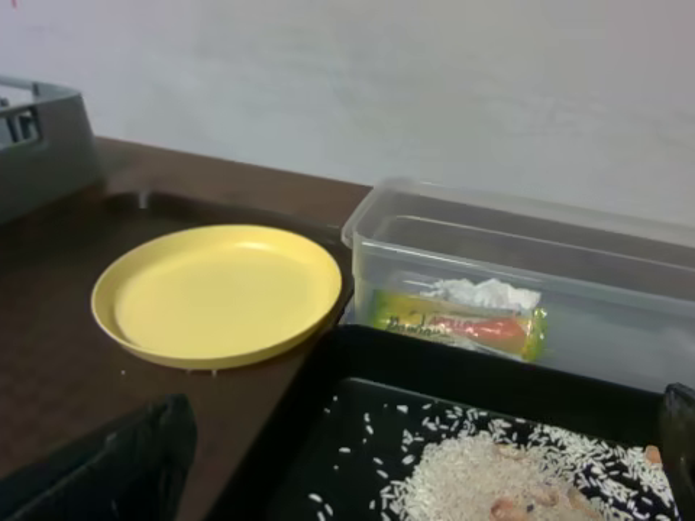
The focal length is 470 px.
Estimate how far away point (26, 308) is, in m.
0.35
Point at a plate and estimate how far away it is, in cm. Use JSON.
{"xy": [219, 294], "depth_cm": 38.8}
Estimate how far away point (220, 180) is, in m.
0.60
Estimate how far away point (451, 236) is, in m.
0.40
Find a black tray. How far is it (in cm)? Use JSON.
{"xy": [367, 363], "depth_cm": 32.1}
